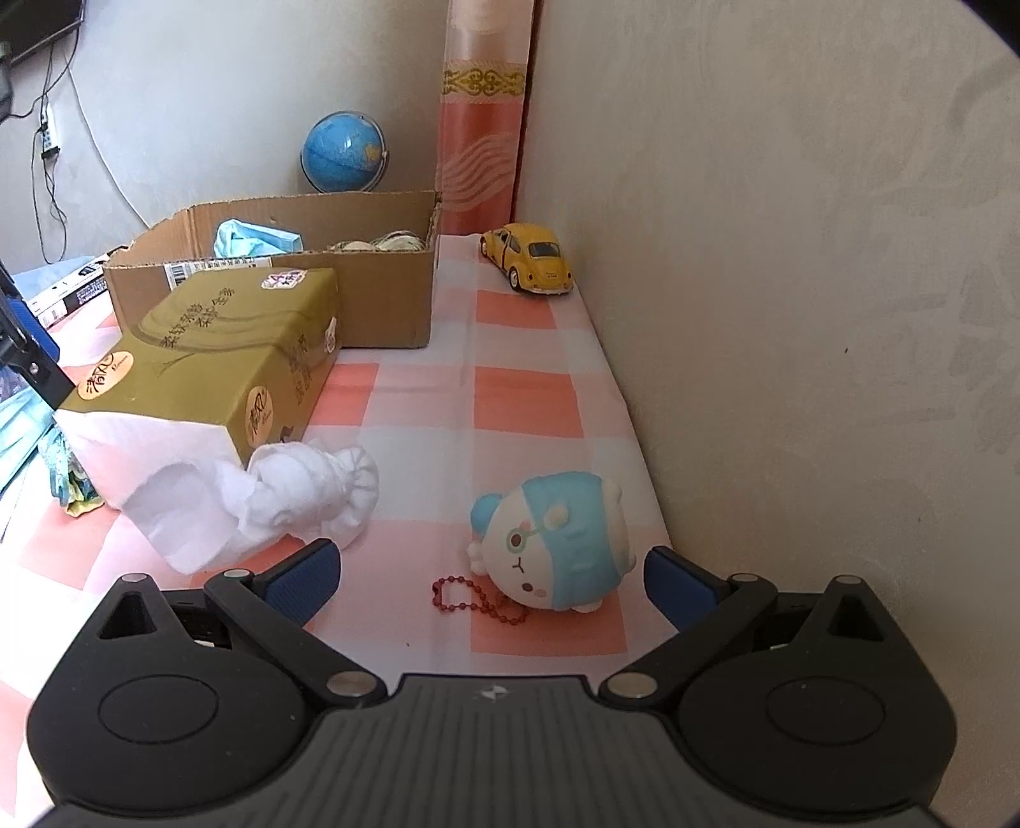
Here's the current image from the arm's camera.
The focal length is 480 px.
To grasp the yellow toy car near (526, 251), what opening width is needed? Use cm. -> roughly 5.0 centimeters
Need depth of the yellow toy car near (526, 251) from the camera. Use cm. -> Maybe 35.1 centimeters.
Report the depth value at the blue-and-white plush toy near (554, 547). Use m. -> Estimated at 0.137 meters.
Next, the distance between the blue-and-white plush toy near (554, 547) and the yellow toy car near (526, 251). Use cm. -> It's about 27.8 centimeters.
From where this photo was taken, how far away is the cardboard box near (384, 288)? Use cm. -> The camera is 25.3 centimeters from the cardboard box near (384, 288).
